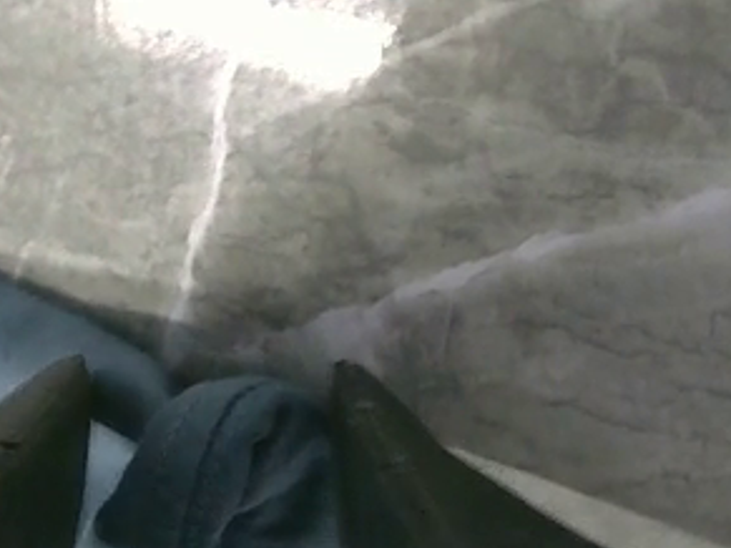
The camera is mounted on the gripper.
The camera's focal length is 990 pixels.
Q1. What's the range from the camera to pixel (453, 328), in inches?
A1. Looks like 5.4 in.

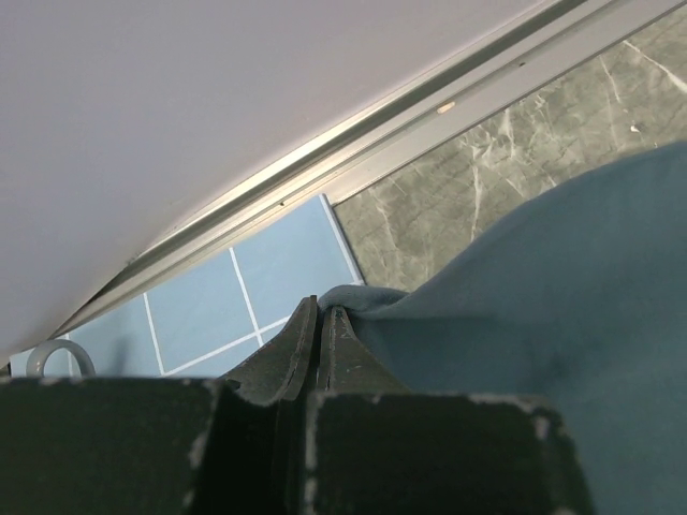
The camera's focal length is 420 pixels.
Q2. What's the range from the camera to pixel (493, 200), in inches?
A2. Looks like 10.8 in.

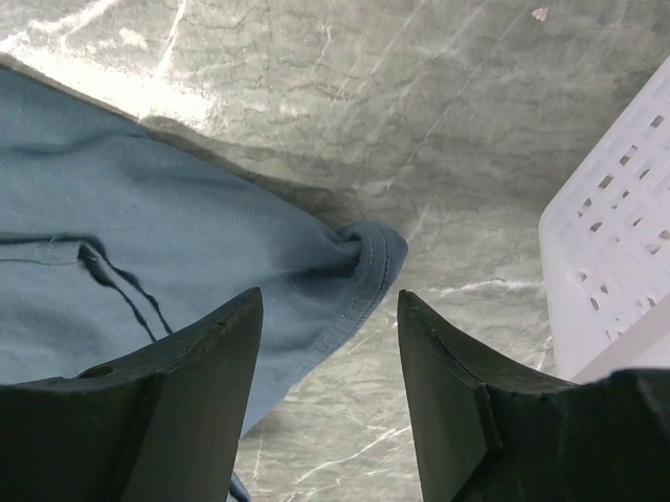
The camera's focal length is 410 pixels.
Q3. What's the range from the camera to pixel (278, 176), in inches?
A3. Looks like 6.9 in.

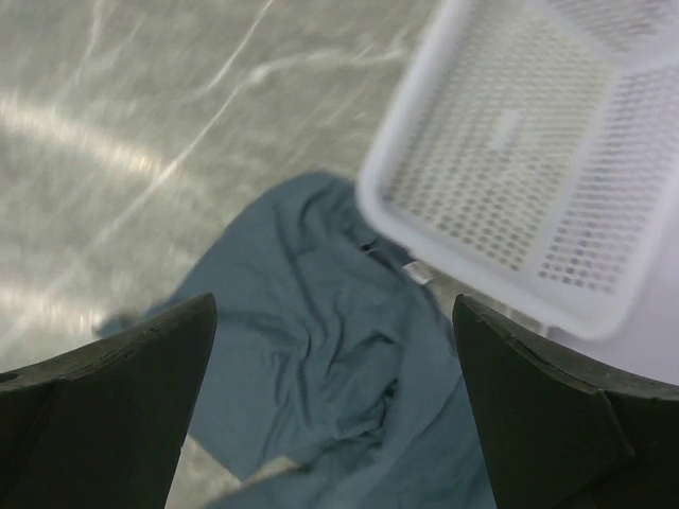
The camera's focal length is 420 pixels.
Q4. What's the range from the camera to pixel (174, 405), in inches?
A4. Looks like 4.6 in.

